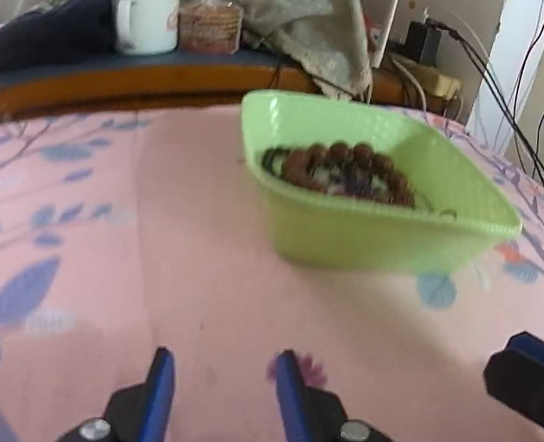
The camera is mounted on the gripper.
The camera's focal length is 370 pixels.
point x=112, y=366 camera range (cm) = 13.2
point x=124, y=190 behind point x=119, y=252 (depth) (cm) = 4.9
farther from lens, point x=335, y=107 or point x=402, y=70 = point x=402, y=70
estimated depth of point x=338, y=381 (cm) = 14.6
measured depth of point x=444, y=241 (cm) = 18.2
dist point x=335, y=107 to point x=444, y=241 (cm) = 16.0
